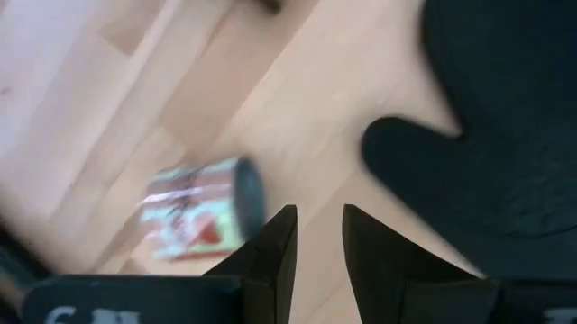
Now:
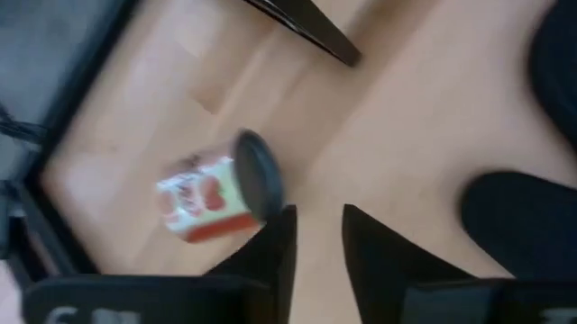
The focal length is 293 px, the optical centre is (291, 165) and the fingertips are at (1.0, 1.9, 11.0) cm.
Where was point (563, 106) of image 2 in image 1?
[441, 62]
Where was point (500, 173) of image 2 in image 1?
[388, 119]
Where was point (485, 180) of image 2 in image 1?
[378, 126]
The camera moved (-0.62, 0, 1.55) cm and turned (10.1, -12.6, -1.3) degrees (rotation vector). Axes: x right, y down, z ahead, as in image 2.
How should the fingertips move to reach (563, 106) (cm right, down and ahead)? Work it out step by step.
In image 1: (441, 62)
Lens distortion: small
Corrected for the turn = (441, 62) rotated by (-10.1, 12.6, 1.3) degrees = (526, 111)
Shift in x = 526 - 563 = -37 px
Pixels from centre = 526 - 291 = 235 px
Depth = (focal length · move right - pixels from centre · move ahead) / shift = (293 · (-0.62) - 235 · 1.55) / (-37) = (-181.66 - 364.25) / (-37) = -545.91 / (-37) = 14.8 cm
Right of the camera ≈ 13.9 cm
Down from the camera ≈ -3.0 cm
Offset = (right, down, depth) - fingertips = (13.9, -3.0, 14.8) - (1.0, 1.9, 11.0) = (12.9, -4.9, 3.8) cm
Between the fingers? no
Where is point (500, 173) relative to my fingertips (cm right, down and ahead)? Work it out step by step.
In image 1: (388, 119)
Lens distortion: small, but the parallax is too slight for a reliable depth
Depth ≈ 16.1 cm
Right of the camera ≈ 11.7 cm
Down from the camera ≈ 0.5 cm
Offset = (right, down, depth) - fingertips = (11.7, 0.5, 16.1) - (1.0, 1.9, 11.0) = (10.7, -1.4, 5.1) cm
Between the fingers? no
